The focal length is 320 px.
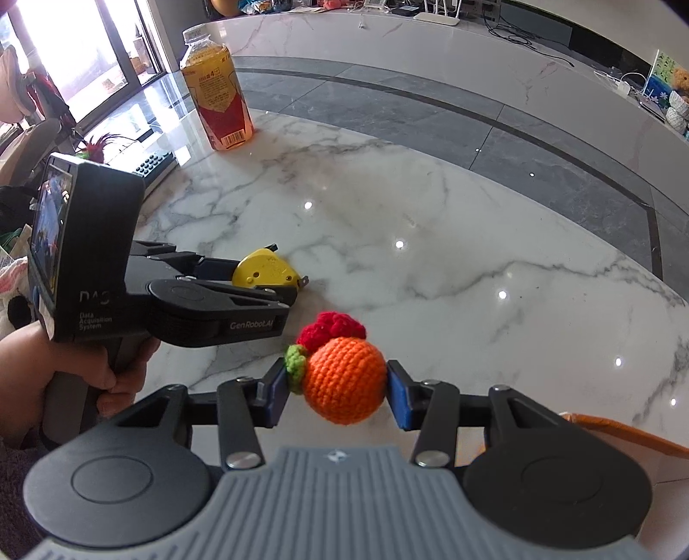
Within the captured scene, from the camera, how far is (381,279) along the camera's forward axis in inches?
10.80

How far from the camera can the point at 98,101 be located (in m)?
1.526

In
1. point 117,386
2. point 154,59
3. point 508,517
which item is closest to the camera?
point 508,517

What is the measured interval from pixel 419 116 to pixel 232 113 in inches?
37.62

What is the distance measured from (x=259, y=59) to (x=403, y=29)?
958mm

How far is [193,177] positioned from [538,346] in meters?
0.431

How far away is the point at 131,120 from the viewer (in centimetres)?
145.2

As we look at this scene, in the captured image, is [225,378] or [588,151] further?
[588,151]

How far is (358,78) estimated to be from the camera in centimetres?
127.4

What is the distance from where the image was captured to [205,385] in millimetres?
239

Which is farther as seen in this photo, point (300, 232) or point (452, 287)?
point (300, 232)

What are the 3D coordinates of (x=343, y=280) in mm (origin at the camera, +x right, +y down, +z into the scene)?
(4, -9, 277)

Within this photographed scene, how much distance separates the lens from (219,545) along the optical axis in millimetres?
32

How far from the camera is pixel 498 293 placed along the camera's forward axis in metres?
0.257

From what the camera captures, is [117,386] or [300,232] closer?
[117,386]

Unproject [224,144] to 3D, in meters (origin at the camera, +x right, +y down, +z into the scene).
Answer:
(-0.154, -0.195, 0.382)

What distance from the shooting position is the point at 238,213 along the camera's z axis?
328 millimetres

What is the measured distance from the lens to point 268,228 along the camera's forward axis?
314mm

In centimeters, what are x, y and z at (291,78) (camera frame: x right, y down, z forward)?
(-24.2, -106.3, 135.4)

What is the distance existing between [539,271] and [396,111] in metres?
1.074

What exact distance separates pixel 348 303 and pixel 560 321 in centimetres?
19.2

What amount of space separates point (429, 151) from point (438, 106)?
0.332 m

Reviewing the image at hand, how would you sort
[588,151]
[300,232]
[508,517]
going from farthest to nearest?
[588,151] > [300,232] > [508,517]
